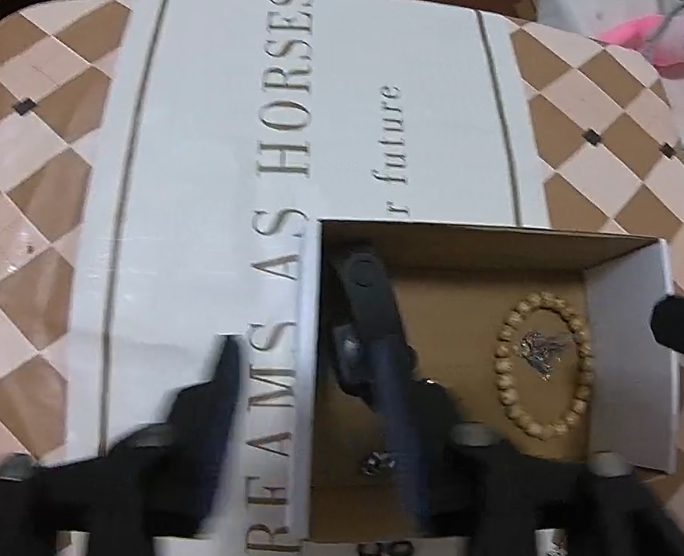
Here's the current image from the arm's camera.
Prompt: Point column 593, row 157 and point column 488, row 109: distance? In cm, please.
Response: about 9 centimetres

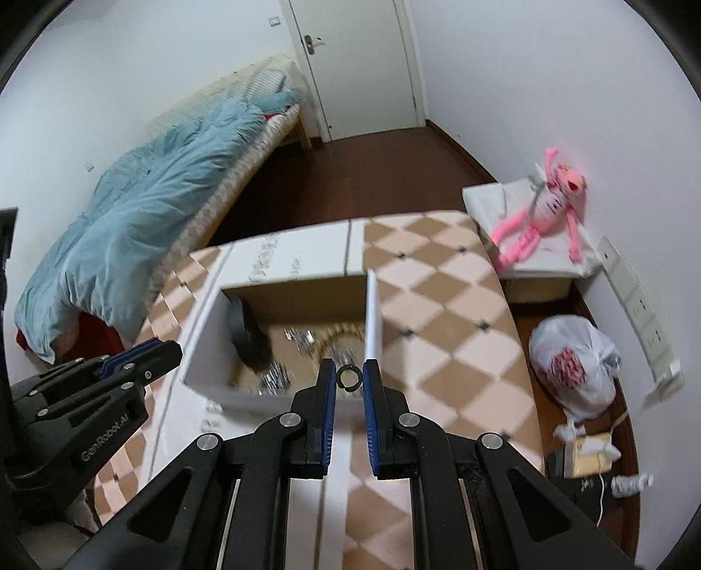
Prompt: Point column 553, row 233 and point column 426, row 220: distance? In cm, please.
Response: about 56 centimetres

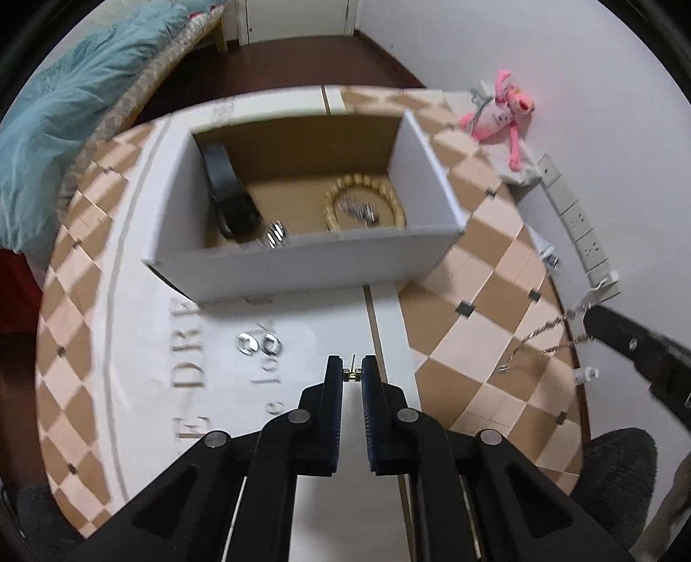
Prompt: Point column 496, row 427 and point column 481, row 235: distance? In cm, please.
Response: about 17 centimetres

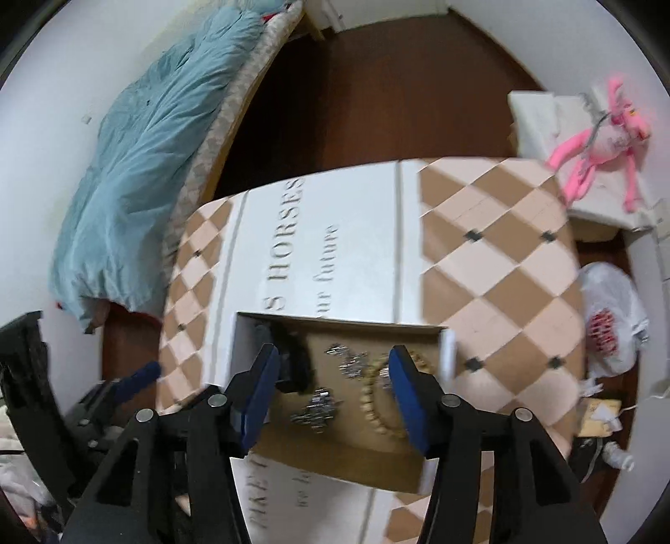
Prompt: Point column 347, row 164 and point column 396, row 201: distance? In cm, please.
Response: about 70 centimetres

